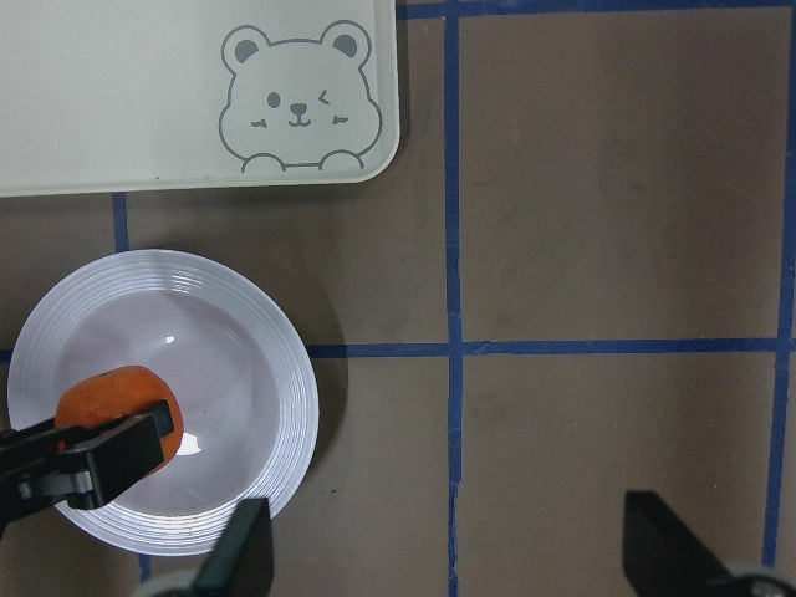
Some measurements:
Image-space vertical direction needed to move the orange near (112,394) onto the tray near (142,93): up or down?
Up
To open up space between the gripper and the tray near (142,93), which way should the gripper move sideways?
Right
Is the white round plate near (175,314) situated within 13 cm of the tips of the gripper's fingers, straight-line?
Nope
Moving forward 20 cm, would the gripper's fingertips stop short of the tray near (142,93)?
Yep
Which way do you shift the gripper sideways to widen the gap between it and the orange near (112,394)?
Right
